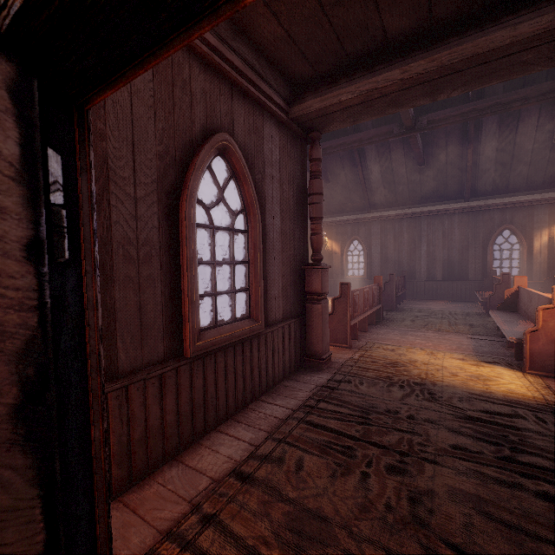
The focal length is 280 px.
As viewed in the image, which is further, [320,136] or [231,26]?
[320,136]

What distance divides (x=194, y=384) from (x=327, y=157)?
12.2 metres

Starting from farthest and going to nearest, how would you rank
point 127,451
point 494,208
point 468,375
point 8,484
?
point 494,208, point 468,375, point 127,451, point 8,484

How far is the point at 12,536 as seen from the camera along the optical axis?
2.08ft

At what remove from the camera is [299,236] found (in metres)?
4.54

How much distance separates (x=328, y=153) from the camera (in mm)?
9602

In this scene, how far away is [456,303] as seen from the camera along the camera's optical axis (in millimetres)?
10984

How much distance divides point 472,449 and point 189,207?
3302 millimetres

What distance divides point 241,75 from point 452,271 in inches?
476

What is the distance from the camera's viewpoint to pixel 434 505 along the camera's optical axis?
1.89 metres

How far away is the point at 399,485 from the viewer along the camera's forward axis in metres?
2.07

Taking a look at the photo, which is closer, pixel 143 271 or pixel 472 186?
pixel 143 271

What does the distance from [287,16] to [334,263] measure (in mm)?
12412

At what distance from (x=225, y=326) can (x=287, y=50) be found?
11.3ft

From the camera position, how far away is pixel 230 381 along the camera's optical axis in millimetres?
3082

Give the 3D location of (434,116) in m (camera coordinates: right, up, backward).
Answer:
(4.41, 4.53, -7.81)

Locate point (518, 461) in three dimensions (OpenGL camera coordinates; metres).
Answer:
(1.97, -1.51, -2.27)

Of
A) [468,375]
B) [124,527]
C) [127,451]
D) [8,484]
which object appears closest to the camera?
[8,484]

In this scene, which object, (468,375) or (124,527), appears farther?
(468,375)

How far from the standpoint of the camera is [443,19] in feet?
9.96

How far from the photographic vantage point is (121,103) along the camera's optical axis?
2096mm

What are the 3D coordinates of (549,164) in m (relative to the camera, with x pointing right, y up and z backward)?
(9.57, 3.98, -9.77)

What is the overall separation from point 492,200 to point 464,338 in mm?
8071
